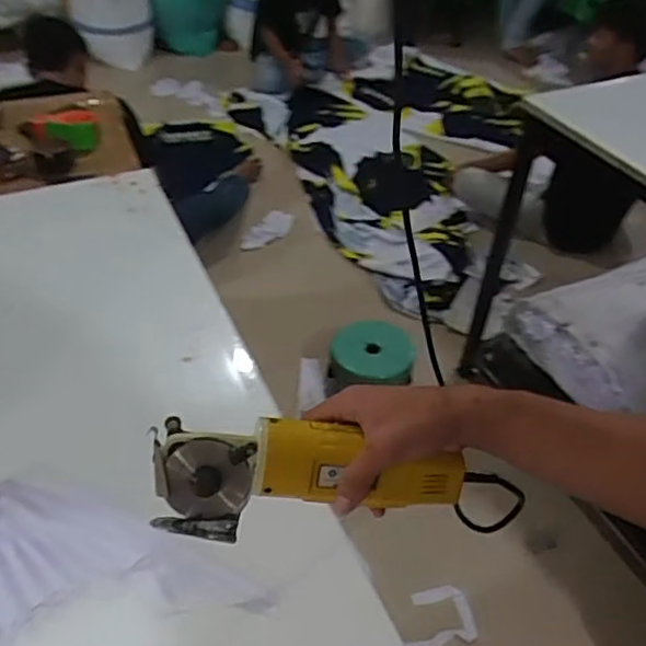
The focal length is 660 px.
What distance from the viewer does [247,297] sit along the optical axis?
2.030m

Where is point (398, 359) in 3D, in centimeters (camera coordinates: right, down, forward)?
(20.2, 9.9, 177.2)

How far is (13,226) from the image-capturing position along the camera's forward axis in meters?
0.941

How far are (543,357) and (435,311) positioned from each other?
1.392 ft

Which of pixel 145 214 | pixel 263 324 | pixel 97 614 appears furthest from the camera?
pixel 263 324

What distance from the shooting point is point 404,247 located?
87.28 inches

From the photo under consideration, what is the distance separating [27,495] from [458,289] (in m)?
1.585

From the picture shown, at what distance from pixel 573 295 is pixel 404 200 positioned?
0.929 metres

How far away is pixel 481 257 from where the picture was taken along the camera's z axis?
2.097 m

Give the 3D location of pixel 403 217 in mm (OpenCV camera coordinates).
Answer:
(287, -376, 2344)

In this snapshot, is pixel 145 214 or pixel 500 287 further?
pixel 500 287

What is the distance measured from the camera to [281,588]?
62.2cm

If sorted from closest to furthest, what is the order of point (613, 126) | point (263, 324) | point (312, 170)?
point (613, 126), point (263, 324), point (312, 170)

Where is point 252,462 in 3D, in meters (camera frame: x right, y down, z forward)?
(-0.053, 0.105, 0.494)

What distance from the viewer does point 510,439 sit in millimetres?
503

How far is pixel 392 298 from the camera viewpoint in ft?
6.821

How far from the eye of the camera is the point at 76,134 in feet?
4.891

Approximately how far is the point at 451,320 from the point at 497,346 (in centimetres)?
24.2

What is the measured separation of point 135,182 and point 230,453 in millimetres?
780

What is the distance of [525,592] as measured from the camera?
4.763 ft

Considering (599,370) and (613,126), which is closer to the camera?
(613,126)

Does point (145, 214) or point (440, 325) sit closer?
point (145, 214)

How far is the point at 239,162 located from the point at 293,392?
1.200 metres
